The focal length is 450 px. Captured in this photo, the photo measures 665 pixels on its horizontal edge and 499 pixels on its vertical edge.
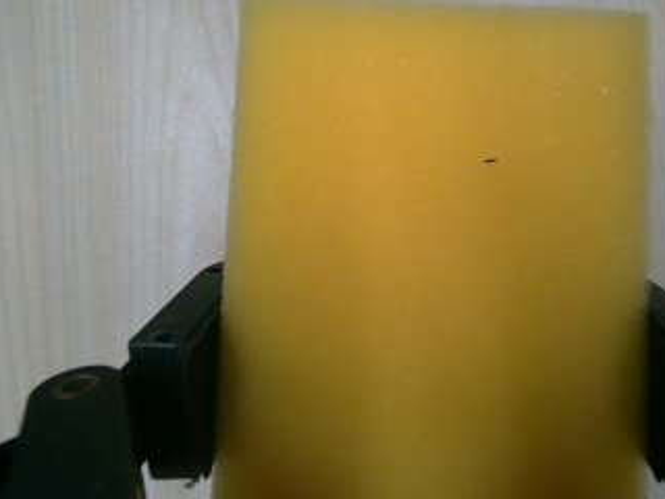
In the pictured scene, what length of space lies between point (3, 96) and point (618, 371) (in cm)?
18.5

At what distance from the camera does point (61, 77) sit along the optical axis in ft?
0.493

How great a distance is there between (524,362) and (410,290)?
23mm

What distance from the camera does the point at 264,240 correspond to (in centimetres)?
7.2

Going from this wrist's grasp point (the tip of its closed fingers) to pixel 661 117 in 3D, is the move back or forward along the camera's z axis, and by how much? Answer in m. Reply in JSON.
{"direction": "forward", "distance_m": 0.019}

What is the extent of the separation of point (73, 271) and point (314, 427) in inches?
4.19

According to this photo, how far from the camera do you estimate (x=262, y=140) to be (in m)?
0.070

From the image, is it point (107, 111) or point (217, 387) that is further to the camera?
point (107, 111)

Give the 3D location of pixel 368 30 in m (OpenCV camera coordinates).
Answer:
(0.006, -0.034, 0.070)

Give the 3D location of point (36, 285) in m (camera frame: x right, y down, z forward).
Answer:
(-0.091, 0.011, 0.146)

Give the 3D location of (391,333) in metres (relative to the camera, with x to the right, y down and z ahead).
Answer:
(0.010, 0.014, 0.073)

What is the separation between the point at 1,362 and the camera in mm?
145

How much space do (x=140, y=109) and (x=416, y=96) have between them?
0.108m

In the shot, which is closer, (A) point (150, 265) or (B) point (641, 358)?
(B) point (641, 358)

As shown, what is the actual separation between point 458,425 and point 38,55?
0.545ft

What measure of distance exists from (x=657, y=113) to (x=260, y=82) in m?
0.127

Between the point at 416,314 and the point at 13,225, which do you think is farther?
the point at 13,225

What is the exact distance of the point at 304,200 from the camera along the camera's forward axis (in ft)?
0.235

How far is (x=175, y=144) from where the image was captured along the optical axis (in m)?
0.145

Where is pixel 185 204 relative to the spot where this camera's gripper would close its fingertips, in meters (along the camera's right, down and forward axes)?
(-0.063, -0.020, 0.032)

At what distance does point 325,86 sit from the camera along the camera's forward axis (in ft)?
0.233

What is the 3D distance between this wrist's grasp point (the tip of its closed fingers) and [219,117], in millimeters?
79

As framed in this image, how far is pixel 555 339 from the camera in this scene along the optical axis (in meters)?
0.071

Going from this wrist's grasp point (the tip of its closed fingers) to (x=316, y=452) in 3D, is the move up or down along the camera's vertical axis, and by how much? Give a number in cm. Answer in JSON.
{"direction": "down", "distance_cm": 2.7}

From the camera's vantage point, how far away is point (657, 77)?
0.430 feet
